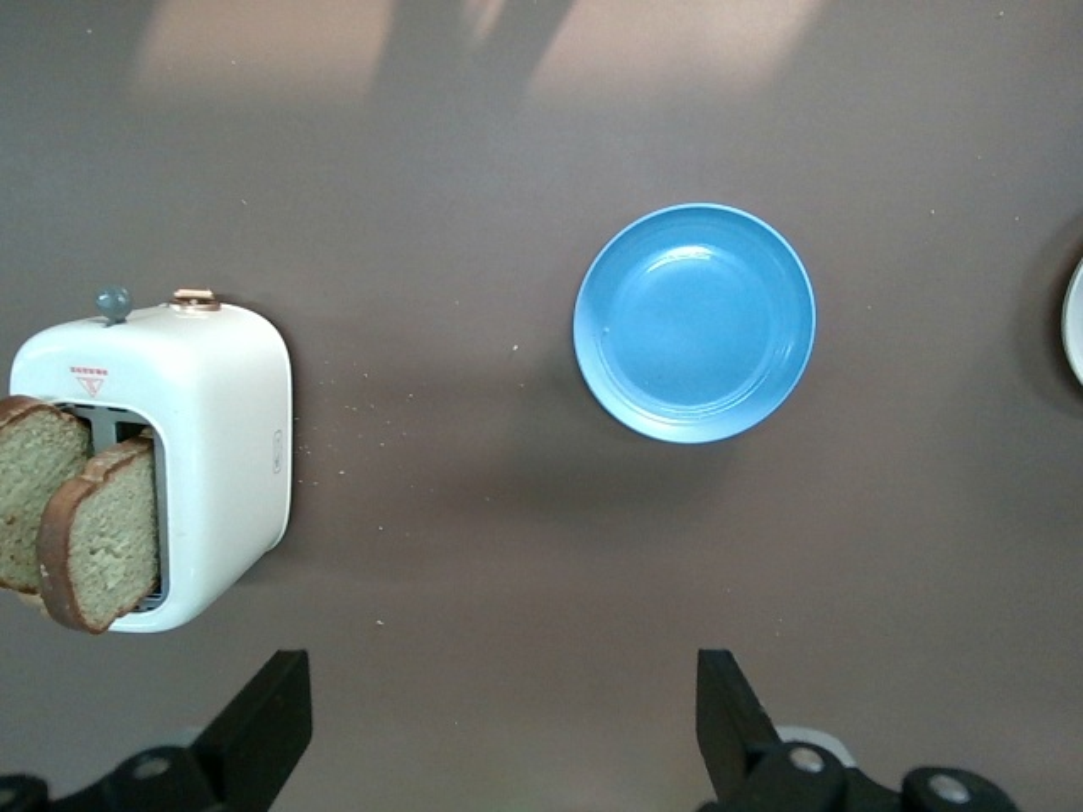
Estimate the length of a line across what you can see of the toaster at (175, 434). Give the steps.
Actual size ≈ 22.2 cm
Edge pixels: (120, 301), (236, 579)
Size in pixels = √((236 - 120)² + (579 - 301)²) = 301 px
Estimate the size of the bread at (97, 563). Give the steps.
Actual size ≈ 11.0 cm
Edge pixels: (93, 458), (101, 632)
Size in pixels = √((101 - 93)² + (632 - 458)²) = 174 px
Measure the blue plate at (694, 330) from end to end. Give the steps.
Actual size ≈ 19.7 cm
Edge pixels: (574, 323), (814, 323)
Size in pixels = 814 - 574 = 240 px
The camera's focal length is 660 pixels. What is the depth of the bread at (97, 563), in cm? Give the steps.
Distance from the camera = focal length · actual size / size in pixels = 660 · 11.0 / 174 = 41.7 cm
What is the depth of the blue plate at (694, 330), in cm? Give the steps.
Distance from the camera = focal length · actual size / size in pixels = 660 · 19.7 / 240 = 54.2 cm
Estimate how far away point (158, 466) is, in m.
0.438
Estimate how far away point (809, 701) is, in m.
0.652
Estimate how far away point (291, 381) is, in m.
0.578
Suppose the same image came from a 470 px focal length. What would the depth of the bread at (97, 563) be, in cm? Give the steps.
Distance from the camera = focal length · actual size / size in pixels = 470 · 11.0 / 174 = 29.7 cm
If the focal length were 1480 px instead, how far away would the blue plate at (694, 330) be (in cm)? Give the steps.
Distance from the camera = focal length · actual size / size in pixels = 1480 · 19.7 / 240 = 121.5 cm
